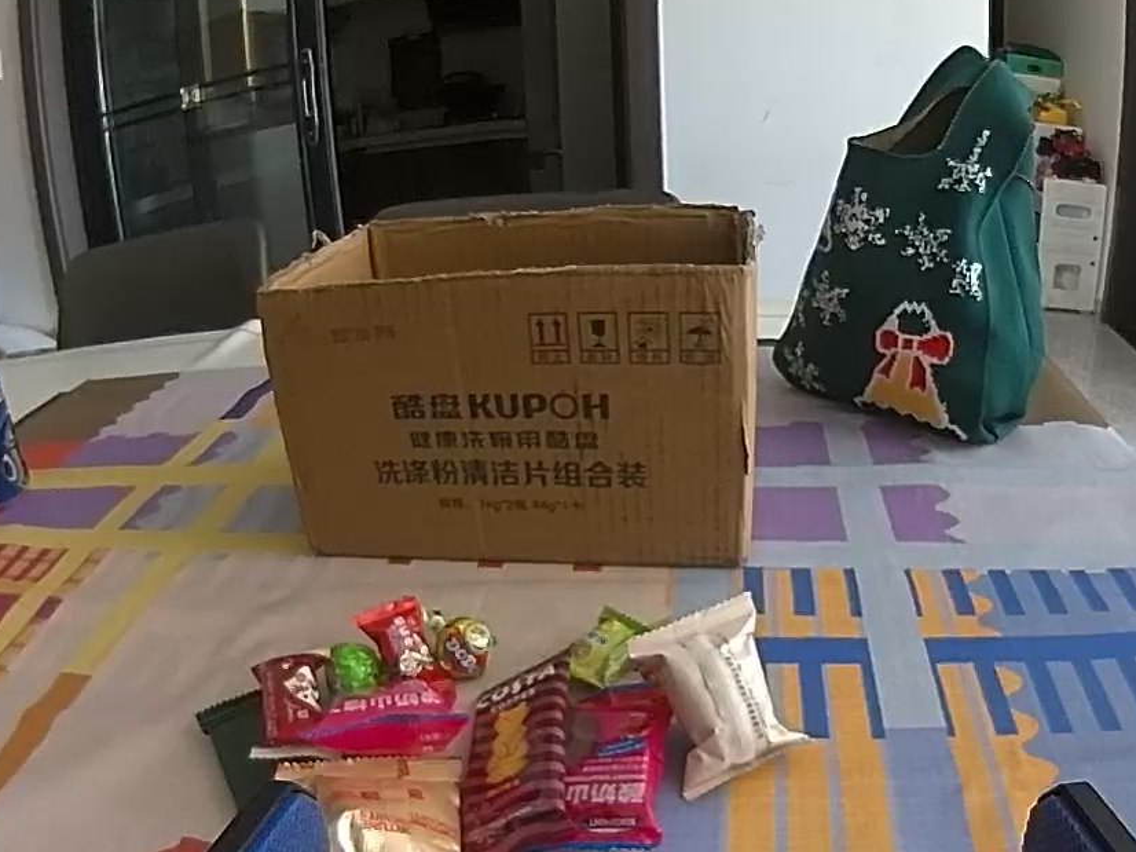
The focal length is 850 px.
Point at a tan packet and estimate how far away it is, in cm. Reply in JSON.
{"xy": [706, 664], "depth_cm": 29.6}
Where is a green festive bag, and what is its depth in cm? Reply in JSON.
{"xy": [920, 284], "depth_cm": 49.3}
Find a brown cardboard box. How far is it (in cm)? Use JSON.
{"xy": [484, 384], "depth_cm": 36.7}
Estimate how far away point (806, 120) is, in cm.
140.2
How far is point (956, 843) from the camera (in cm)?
26.6
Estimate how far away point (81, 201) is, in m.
1.635
